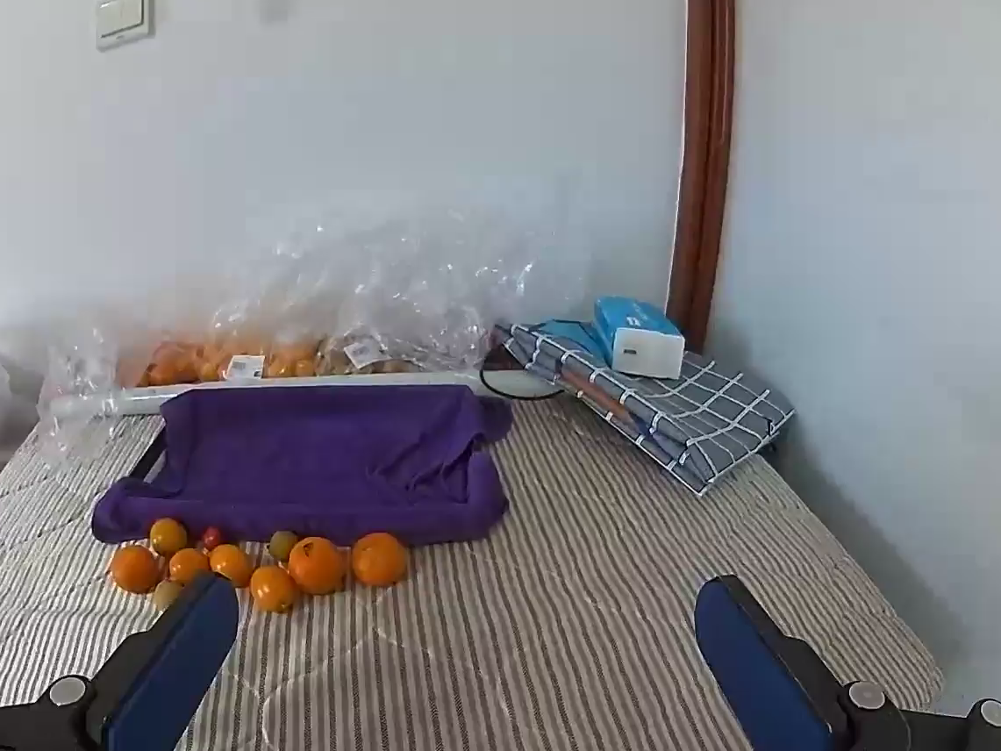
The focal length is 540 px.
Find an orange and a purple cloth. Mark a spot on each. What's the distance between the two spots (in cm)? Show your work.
Orange: at (380, 559), depth ≈ 38.4 cm
Purple cloth: at (341, 463), depth ≈ 51.7 cm
Difference across the image ≈ 8.3 cm
Depth difference = 51.7 − 38.4 = 13.3 cm
Straight-line distance = √(difference across the image² + depth difference²) = √(8.3² + 13.3²) = 15.7 cm
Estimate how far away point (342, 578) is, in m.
0.385
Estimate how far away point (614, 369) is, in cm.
62.0
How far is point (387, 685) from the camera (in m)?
0.318
